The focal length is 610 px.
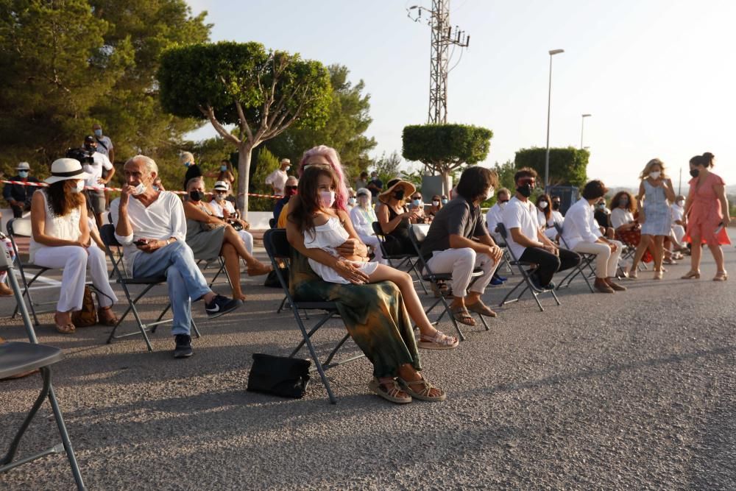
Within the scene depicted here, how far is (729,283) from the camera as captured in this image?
937cm

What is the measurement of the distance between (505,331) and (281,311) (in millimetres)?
2340

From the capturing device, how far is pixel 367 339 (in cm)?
364

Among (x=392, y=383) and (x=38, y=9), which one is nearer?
(x=392, y=383)

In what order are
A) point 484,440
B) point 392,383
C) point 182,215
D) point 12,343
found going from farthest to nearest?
point 182,215, point 392,383, point 484,440, point 12,343

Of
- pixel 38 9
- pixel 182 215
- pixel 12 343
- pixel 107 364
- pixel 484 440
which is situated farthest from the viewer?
pixel 38 9

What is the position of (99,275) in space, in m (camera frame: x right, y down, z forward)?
(-2.39, 0.27, 5.45)

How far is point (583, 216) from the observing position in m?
8.29

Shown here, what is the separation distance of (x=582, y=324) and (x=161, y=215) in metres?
4.10

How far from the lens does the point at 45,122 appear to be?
2088 cm

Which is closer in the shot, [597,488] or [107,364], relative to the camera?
[597,488]

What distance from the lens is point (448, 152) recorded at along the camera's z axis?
110ft

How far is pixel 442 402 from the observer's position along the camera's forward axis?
3.59 meters

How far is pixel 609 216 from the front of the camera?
11.6 m

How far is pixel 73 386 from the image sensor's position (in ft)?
12.4

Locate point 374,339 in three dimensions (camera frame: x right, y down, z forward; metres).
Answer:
(0.04, 0.56, 3.62)

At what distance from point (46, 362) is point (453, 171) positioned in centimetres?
3489

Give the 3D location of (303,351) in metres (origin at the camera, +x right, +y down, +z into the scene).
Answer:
(-0.50, 0.82, 4.73)

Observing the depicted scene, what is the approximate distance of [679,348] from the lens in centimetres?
498

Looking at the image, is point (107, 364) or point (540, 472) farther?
point (107, 364)

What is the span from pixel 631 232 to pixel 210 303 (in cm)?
836

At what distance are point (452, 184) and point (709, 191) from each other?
3047 cm

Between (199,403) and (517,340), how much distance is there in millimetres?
2832
